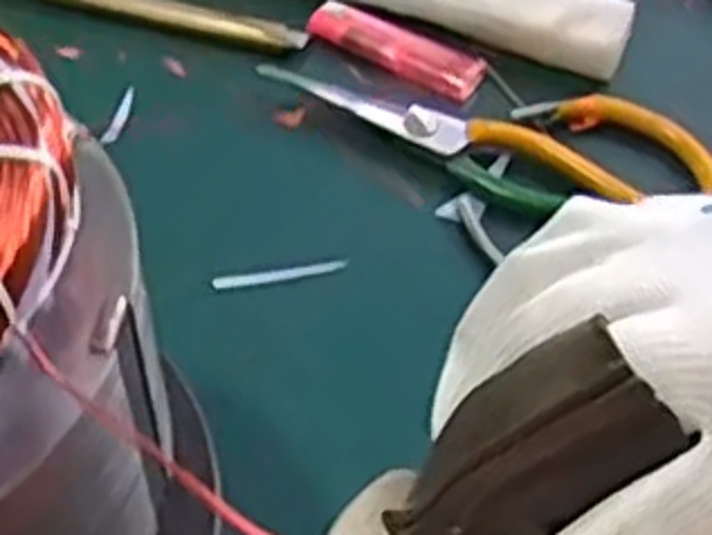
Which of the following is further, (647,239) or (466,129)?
(466,129)

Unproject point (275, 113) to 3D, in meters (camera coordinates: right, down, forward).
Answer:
(-0.033, -0.063, 0.524)

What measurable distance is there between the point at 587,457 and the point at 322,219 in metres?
0.309

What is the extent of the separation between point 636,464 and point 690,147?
1.102ft

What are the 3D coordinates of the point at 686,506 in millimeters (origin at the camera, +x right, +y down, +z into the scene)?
(47, 34, 184)

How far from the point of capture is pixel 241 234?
0.494 m

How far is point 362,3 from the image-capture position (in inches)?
21.91

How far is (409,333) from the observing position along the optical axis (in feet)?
1.537

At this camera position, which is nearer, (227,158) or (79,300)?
(79,300)

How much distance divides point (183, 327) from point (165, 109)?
11.3cm

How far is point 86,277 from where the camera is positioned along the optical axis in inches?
12.45

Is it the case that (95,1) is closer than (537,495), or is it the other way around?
(537,495)

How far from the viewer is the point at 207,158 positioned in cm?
51.7

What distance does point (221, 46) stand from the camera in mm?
548

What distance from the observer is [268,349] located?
1.502 ft

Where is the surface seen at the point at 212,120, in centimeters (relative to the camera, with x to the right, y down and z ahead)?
(-5.9, -6.1, 52.8)

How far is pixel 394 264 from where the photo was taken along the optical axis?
483 mm

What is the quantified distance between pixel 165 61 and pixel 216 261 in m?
0.108

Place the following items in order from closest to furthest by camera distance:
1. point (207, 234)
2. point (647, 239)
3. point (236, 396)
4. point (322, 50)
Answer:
point (647, 239)
point (236, 396)
point (207, 234)
point (322, 50)

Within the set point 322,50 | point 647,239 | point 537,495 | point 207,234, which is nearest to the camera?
point 537,495

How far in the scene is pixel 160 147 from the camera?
52.3 cm

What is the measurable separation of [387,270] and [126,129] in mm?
130

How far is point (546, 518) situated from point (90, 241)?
0.160 metres
